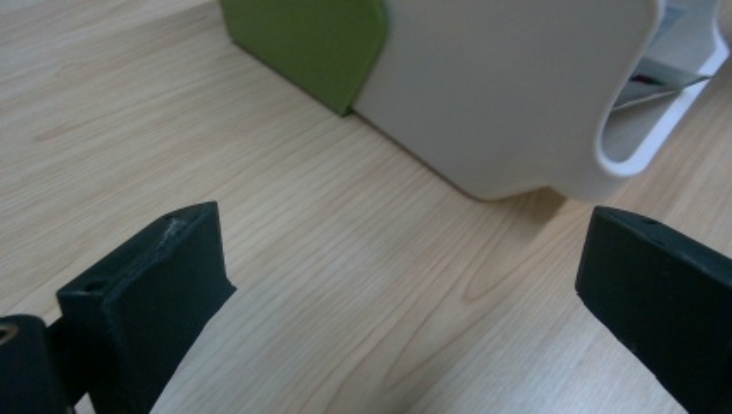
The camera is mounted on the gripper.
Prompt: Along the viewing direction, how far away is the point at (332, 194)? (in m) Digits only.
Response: 0.193

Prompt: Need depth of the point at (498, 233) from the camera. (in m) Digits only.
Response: 0.181

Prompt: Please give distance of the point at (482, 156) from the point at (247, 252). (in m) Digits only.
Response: 0.115

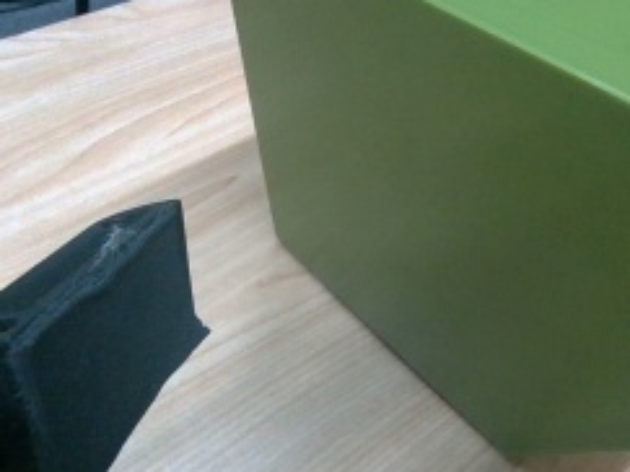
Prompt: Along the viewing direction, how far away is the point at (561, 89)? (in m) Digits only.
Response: 0.083

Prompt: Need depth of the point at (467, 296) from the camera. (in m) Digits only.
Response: 0.136

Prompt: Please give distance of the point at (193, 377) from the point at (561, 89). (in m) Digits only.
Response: 0.155

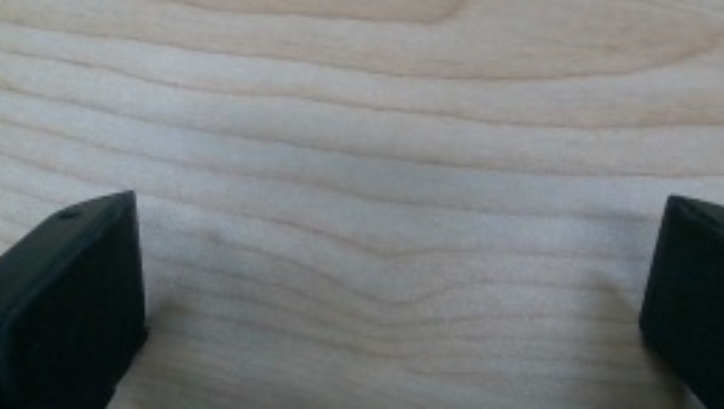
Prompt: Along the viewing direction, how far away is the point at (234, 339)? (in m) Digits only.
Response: 0.099

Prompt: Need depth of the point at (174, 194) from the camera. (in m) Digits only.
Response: 0.111

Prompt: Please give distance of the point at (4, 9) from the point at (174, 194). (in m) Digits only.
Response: 0.062

